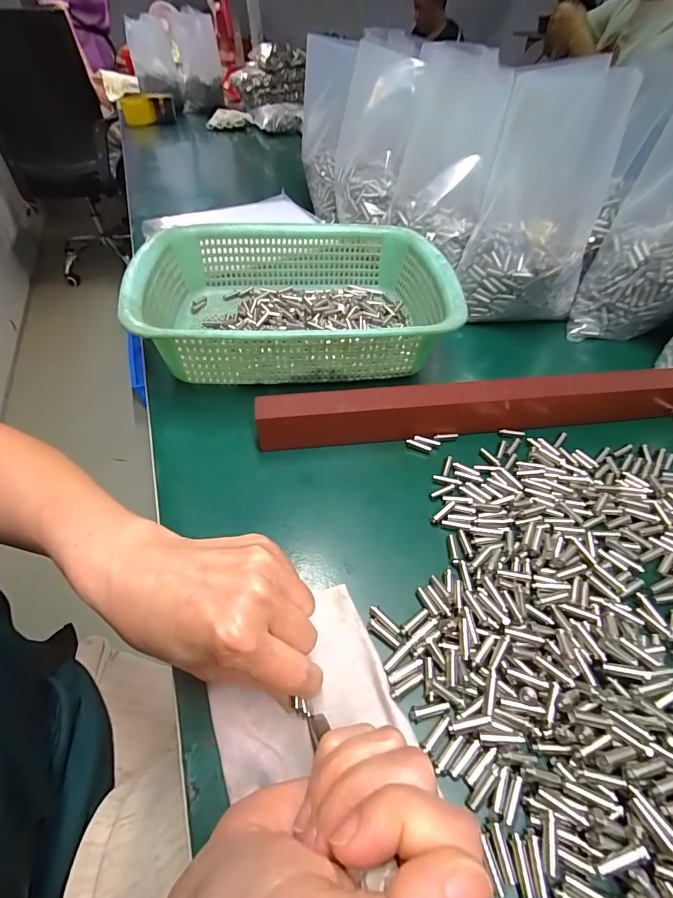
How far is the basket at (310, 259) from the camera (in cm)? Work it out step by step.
Opposite edges: (118, 303), (466, 303)
Real span: about 34.8 cm
Apparent span = 466 - 118 = 348 px
Focal length: about 400 px
Depth = focal length * real span / apparent span = 400 * 34.8 / 348 = 40.0 cm
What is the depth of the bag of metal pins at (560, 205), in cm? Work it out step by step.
Opposite edges: (585, 58), (503, 321)
Real span: about 28.4 cm
Apparent span = sqrt((585 - 503)^2 + (321 - 58)^2) = 275 px
Depth = focal length * real span / apparent span = 400 * 28.4 / 275 = 41.3 cm
